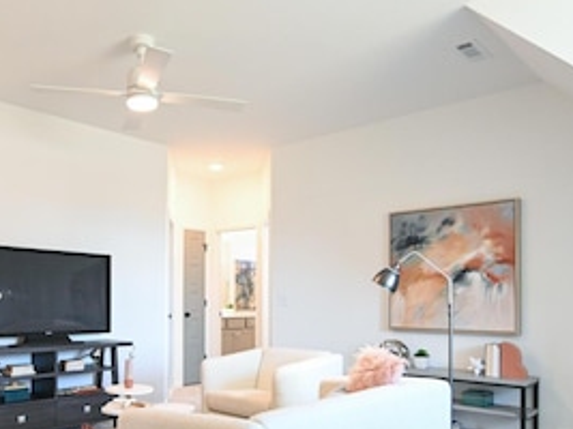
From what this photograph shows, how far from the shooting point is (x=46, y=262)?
4.27 metres

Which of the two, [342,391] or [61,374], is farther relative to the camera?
[61,374]

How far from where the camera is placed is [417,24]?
3.53 metres

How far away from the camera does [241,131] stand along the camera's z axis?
17.5 ft

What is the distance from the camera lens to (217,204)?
24.8 feet

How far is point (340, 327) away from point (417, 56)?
7.78ft

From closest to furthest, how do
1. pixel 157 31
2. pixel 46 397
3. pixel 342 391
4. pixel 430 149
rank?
1. pixel 342 391
2. pixel 157 31
3. pixel 46 397
4. pixel 430 149

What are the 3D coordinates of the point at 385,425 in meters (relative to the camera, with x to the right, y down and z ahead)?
(0.39, 0.87, 2.28)

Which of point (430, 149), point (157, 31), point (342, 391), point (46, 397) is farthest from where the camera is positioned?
point (430, 149)

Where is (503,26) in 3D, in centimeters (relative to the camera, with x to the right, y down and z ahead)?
(105, -91, 323)

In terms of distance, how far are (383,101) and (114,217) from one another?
2519mm

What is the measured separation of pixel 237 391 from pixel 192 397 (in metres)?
2.21

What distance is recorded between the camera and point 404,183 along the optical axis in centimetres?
503

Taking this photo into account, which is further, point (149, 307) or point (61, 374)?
point (149, 307)

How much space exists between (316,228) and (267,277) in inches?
46.6

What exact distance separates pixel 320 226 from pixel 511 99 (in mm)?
1820

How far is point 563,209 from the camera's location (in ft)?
14.1

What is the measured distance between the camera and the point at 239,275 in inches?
316

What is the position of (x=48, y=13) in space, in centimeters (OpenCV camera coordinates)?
(-133, -108, 311)

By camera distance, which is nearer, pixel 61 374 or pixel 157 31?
pixel 157 31

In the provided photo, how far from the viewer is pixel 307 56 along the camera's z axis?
386cm

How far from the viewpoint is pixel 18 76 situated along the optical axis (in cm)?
389

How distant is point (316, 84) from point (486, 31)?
3.86 feet
